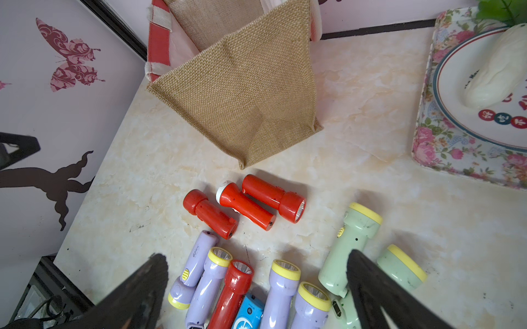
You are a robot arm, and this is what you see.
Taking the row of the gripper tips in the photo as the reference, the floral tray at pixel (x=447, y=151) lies above it.
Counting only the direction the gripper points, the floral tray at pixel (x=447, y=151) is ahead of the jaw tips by 19.9 centimeters.
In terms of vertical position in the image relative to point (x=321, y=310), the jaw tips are further up.
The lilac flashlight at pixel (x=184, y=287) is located 32.1 centimeters from the end effector's fingertips.
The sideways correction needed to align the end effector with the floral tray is 29.4 centimeters to the right.
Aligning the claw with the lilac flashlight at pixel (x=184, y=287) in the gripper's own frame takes 13.4 centimeters to the left and 25.7 centimeters down.
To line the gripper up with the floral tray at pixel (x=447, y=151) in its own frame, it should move 29.4 centimeters to the right and 3.1 centimeters down.
